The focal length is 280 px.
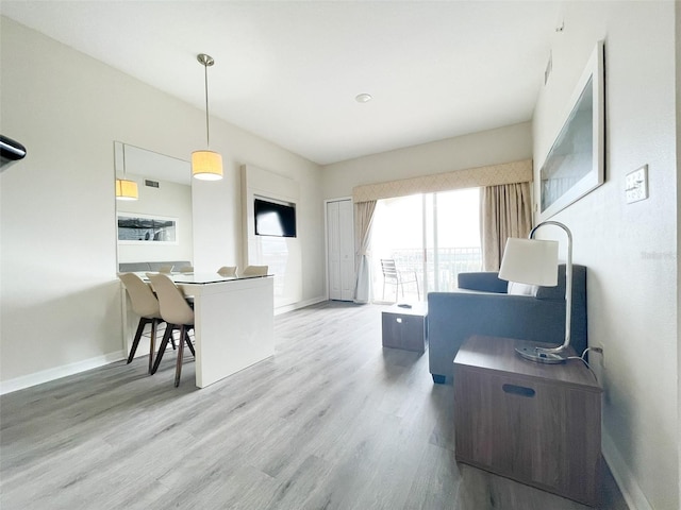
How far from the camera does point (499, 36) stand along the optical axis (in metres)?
2.41

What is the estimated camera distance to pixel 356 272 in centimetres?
541

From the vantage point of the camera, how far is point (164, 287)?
216 centimetres

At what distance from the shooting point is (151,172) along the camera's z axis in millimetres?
3061

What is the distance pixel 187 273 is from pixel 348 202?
3386mm

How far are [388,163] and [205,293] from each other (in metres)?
4.15

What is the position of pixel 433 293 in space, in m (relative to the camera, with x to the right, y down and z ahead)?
(0.69, 0.29, 2.05)

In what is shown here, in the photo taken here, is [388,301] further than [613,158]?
Yes

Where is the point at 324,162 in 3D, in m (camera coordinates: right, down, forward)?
(-0.34, -1.93, 5.73)

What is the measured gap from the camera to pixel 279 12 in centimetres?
212

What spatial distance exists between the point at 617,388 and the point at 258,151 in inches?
184

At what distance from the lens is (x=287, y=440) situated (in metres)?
1.50

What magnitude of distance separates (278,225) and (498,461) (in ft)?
13.7

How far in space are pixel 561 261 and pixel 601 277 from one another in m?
0.82

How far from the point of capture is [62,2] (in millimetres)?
2014

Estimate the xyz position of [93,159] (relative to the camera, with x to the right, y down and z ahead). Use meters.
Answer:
(-2.31, -0.89, 2.59)

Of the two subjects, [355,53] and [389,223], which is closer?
[355,53]

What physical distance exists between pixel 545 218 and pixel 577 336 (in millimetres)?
1843

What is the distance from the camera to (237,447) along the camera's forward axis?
1445 mm

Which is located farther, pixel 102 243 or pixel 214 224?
pixel 214 224

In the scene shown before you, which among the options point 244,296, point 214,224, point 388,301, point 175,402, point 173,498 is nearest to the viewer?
point 173,498

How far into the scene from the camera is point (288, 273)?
4.94 meters

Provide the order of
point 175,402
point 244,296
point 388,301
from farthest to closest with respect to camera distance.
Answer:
point 388,301 → point 244,296 → point 175,402
